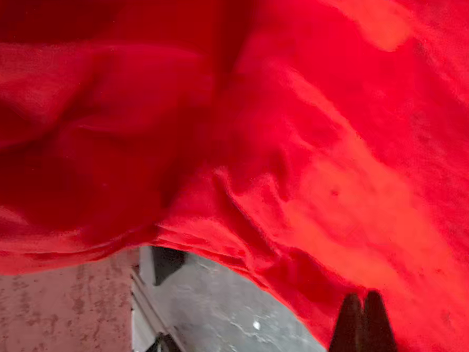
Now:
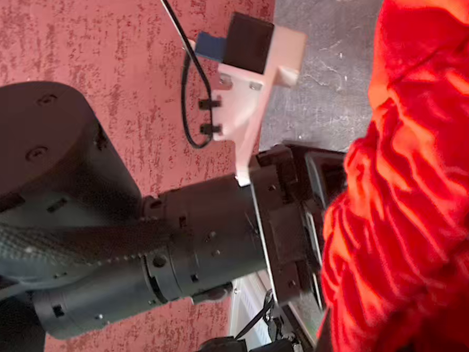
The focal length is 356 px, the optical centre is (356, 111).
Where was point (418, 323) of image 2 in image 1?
moved
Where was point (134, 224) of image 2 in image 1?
moved
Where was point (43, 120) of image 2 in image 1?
moved
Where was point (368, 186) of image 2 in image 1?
moved
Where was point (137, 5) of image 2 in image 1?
out of view
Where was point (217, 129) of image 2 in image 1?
moved
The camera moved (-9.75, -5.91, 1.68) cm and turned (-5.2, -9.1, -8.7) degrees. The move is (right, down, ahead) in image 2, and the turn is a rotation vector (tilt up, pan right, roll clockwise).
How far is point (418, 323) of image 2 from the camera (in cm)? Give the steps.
Same point in image 1: it moved, so can't triangulate
Estimated depth ≈ 6.5 cm
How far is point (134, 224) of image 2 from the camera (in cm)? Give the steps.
Same point in image 1: it moved, so can't triangulate
Estimated depth ≈ 17.5 cm
